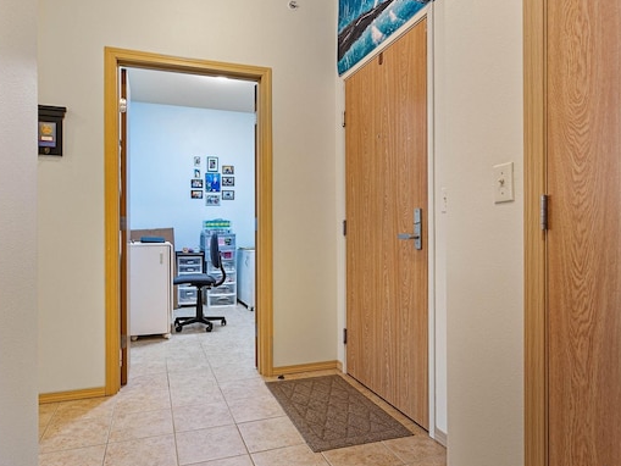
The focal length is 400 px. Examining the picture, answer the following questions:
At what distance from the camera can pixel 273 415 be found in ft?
7.11

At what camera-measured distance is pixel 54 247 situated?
2.34 m

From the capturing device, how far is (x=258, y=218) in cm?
286

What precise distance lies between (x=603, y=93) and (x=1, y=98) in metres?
1.35

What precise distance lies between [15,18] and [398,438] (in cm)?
213

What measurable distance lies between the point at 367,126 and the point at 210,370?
2048mm

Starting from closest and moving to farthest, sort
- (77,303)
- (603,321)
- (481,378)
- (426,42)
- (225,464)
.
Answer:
(603,321) < (481,378) < (225,464) < (426,42) < (77,303)

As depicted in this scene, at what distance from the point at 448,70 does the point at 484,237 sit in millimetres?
611

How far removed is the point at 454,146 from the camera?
1.39 metres

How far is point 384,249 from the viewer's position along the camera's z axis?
7.82 feet

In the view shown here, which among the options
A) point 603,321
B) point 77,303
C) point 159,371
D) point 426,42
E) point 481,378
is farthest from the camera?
point 159,371

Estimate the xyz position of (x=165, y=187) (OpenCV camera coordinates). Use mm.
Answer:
(-2052, -644, 5534)

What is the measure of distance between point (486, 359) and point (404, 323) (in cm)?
97

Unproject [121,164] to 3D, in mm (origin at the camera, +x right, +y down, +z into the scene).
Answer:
(-1247, -453, 2575)

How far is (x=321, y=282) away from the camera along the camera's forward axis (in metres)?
2.96

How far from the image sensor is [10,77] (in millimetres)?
906

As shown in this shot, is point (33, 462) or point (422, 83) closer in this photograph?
point (33, 462)

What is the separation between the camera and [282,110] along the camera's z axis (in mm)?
2842

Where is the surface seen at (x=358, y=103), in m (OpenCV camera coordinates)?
(0.32, -0.87, 2.69)

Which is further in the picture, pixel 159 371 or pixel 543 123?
pixel 159 371

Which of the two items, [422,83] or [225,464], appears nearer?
[225,464]

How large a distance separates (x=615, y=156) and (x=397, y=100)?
58.8 inches

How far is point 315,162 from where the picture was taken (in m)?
2.93
